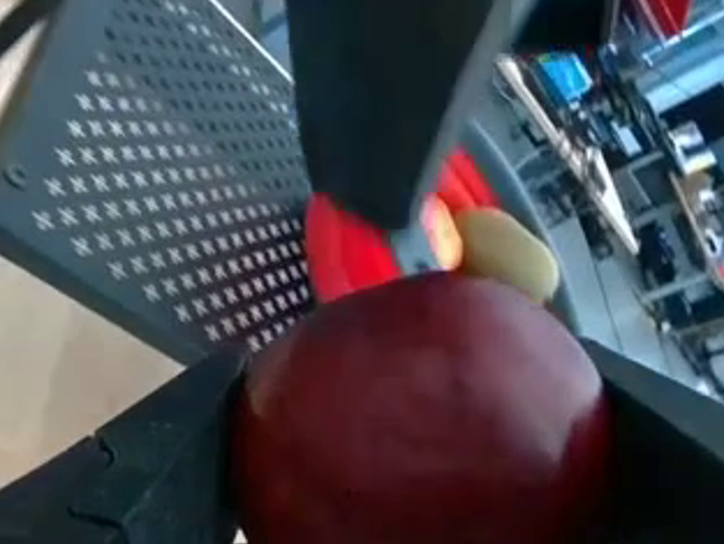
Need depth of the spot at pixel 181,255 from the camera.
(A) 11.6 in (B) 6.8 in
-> (A)
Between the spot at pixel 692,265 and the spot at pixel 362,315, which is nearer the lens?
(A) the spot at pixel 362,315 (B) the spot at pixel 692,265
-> (A)
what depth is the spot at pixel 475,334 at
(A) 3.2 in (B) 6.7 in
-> (A)
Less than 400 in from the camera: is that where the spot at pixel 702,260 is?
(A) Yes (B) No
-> (A)
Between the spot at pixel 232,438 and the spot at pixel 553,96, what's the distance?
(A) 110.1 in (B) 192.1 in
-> (A)
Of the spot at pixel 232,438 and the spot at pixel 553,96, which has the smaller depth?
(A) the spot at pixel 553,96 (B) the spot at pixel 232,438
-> (B)
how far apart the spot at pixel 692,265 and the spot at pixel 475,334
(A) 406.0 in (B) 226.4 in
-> (B)
